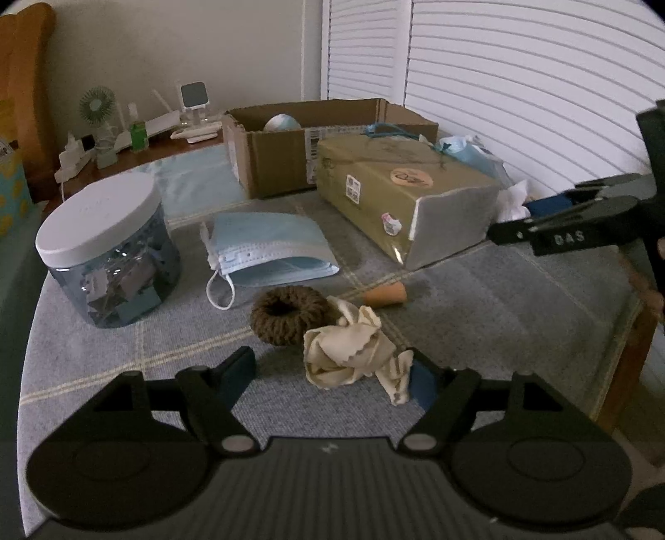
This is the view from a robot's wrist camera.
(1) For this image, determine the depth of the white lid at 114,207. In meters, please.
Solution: 0.154 meters.
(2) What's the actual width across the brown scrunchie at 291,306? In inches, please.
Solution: I'd put it at 1.6 inches.
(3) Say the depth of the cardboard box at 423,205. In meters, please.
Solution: Approximately 0.177 meters.
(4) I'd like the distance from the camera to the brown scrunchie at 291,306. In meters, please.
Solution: About 0.172 meters from the camera.
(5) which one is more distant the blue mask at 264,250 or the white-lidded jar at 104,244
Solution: the blue mask
